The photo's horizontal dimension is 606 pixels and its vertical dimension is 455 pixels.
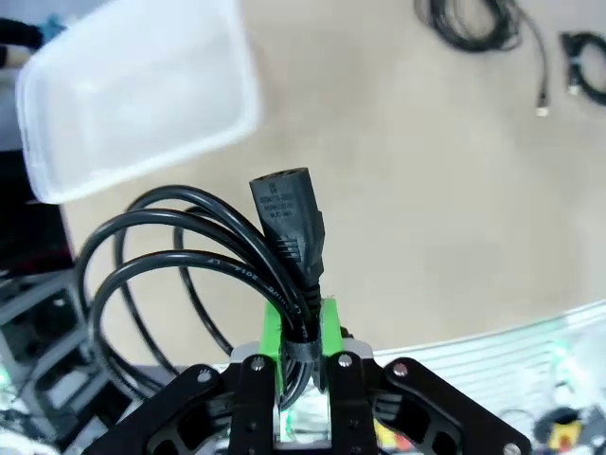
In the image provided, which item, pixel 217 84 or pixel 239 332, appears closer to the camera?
pixel 217 84

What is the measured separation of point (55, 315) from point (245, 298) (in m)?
1.42

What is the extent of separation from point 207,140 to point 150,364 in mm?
436

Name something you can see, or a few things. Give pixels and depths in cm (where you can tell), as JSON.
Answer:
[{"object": "plug", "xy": [286, 213], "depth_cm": 13.0}, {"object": "power cord", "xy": [203, 260]}]

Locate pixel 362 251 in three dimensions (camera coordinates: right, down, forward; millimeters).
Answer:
(83, 23, 457)

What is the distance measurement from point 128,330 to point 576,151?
78.9cm

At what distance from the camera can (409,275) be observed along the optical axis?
458mm

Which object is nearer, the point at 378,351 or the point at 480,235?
the point at 480,235

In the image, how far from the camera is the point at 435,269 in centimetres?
45.2

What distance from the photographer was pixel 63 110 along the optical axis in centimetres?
41.5

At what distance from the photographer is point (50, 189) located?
0.38m

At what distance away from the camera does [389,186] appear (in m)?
0.43

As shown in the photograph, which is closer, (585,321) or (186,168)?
(186,168)

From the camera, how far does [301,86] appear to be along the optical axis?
412 mm

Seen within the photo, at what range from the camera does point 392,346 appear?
1.603ft

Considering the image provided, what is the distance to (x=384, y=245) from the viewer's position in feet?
1.48

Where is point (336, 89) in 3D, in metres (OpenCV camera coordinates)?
(0.045, -0.184, 0.408)

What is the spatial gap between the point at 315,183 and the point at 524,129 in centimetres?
30.4
